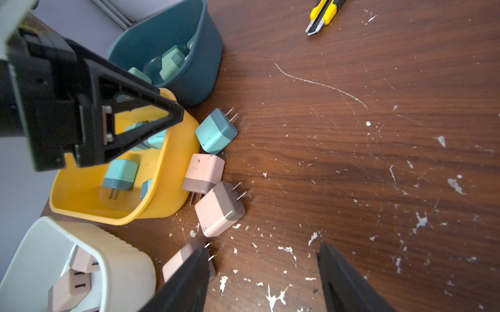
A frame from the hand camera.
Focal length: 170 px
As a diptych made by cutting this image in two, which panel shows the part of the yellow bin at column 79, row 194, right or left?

Left.

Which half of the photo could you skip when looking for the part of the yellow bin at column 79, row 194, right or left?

Right.

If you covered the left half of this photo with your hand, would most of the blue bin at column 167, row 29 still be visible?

No.

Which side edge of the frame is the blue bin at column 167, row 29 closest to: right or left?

Left.

